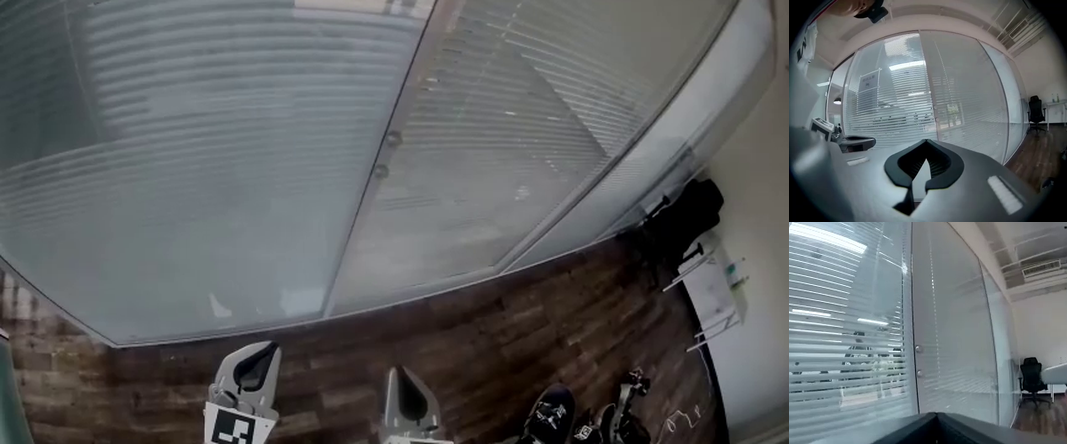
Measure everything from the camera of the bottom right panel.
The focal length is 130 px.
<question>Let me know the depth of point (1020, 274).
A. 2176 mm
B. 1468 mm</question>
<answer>A</answer>
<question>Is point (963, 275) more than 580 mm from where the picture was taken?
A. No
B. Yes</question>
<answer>B</answer>
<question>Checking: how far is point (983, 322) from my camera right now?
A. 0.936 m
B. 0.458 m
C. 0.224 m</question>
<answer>A</answer>
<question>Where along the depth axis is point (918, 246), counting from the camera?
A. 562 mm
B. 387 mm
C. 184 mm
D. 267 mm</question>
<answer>A</answer>
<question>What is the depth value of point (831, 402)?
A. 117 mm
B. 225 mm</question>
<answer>B</answer>
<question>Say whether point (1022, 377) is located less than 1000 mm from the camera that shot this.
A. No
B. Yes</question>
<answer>A</answer>
